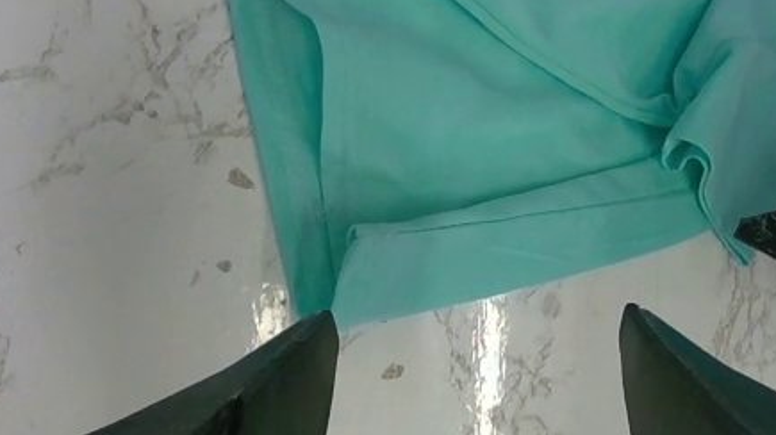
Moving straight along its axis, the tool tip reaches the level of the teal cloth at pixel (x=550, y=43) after 8.7 inches.
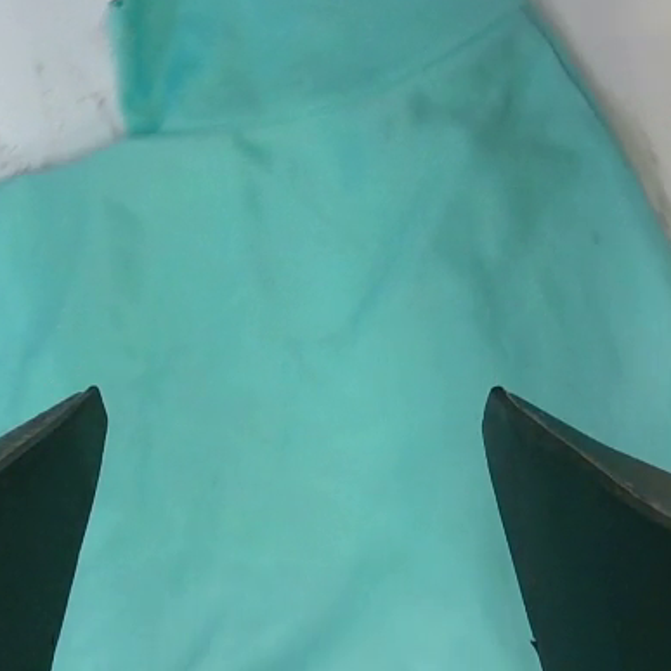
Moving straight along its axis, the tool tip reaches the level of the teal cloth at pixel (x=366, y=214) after 5.3 inches.
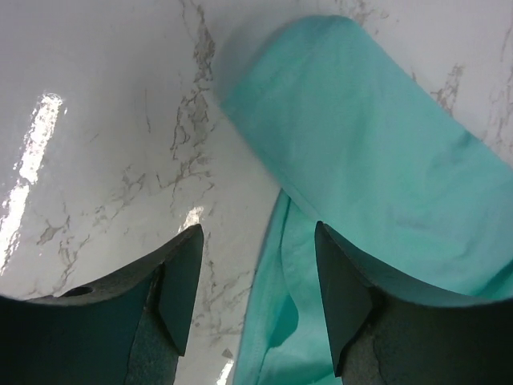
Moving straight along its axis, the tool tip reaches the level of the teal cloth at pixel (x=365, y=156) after 3.0 inches.
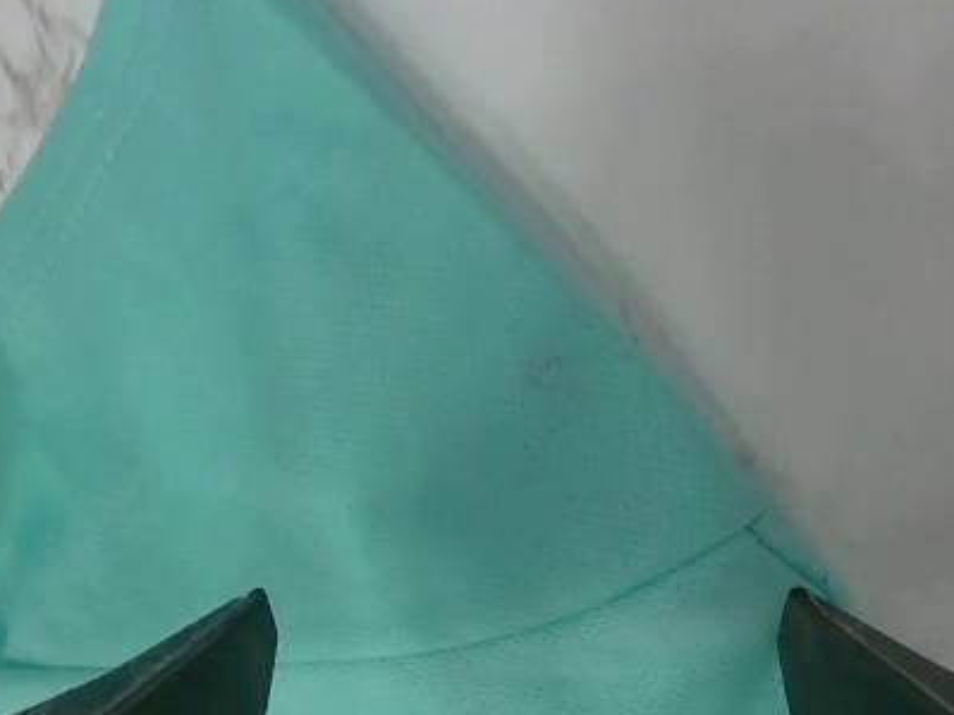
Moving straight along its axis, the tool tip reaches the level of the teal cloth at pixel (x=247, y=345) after 2.1 inches.
